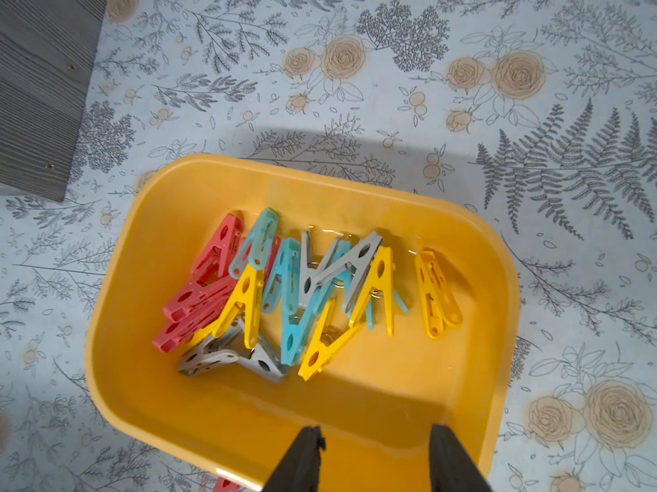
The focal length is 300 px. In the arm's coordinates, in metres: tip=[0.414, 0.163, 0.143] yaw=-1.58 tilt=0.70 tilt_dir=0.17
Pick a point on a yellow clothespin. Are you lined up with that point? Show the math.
Yellow clothespin: pixel (440, 308)
Where the gripper would land if lowered vertically: (402, 387)
Offset right in the image ~ 0.028 m
Offset up in the image ~ 0.050 m
Image right, in the arm's axes = (cos(yaw), sin(yaw)) = (cos(-1.58), sin(-1.58)) = (-0.009, -1.000)
Image up, in the arm's axes = (-sin(yaw), cos(yaw)) = (1.000, -0.009)
Move = offset right * image right + offset up * image up = 0.028 * (-0.009, -1.000) + 0.050 * (1.000, -0.009) = (0.050, -0.028) m
Goal = tip + move = (0.414, 0.163) + (0.050, -0.028) = (0.464, 0.135) m
Length of the move = sqrt(0.050**2 + (-0.028)**2) = 0.057 m
Lined up (within 0.02 m)? 0.057 >= 0.02, so no
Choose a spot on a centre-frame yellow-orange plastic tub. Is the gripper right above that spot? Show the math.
Centre-frame yellow-orange plastic tub: pixel (227, 419)
Where the gripper would land if lowered vertically: (402, 387)
Offset right in the image ~ -0.118 m
Offset up in the image ~ -0.019 m
Image right, in the arm's axes = (cos(yaw), sin(yaw)) = (cos(-1.58), sin(-1.58)) = (-0.009, -1.000)
Image up, in the arm's axes = (-sin(yaw), cos(yaw)) = (1.000, -0.009)
Move = offset right * image right + offset up * image up = -0.118 * (-0.009, -1.000) + (-0.019) * (1.000, -0.009) = (-0.018, 0.118) m
Goal = tip + move = (0.414, 0.163) + (-0.018, 0.118) = (0.396, 0.281) m
Length of the move = sqrt((-0.018)**2 + 0.118**2) = 0.119 m
Lined up (within 0.02 m)? 0.119 >= 0.02, so no
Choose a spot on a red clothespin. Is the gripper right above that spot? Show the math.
Red clothespin: pixel (221, 250)
Where the gripper would land if lowered vertically: (402, 387)
Offset right in the image ~ -0.148 m
Offset up in the image ~ 0.099 m
Image right, in the arm's axes = (cos(yaw), sin(yaw)) = (cos(-1.58), sin(-1.58)) = (-0.009, -1.000)
Image up, in the arm's axes = (-sin(yaw), cos(yaw)) = (1.000, -0.009)
Move = offset right * image right + offset up * image up = -0.148 * (-0.009, -1.000) + 0.099 * (1.000, -0.009) = (0.100, 0.147) m
Goal = tip + move = (0.414, 0.163) + (0.100, 0.147) = (0.514, 0.310) m
Length of the move = sqrt(0.100**2 + 0.147**2) = 0.178 m
Lined up (within 0.02 m)? 0.178 >= 0.02, so no
